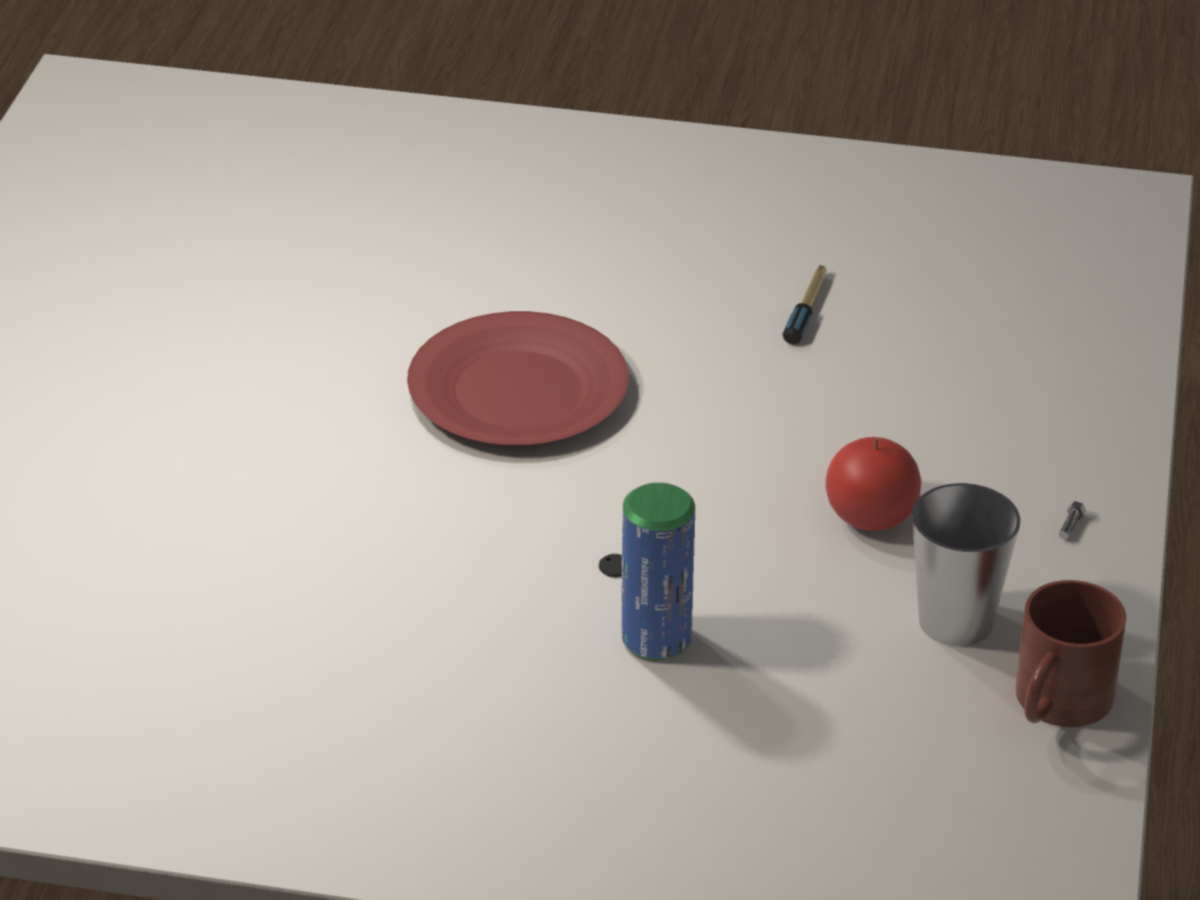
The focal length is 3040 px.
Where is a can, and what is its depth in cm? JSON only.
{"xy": [657, 570], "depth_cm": 220.6}
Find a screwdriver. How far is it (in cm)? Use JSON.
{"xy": [803, 310], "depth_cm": 258.4}
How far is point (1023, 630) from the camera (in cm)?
219.8
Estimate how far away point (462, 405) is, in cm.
250.2
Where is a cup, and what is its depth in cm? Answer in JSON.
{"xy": [962, 559], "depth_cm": 221.1}
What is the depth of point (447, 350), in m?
2.55
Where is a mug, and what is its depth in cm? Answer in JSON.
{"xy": [1070, 653], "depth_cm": 216.5}
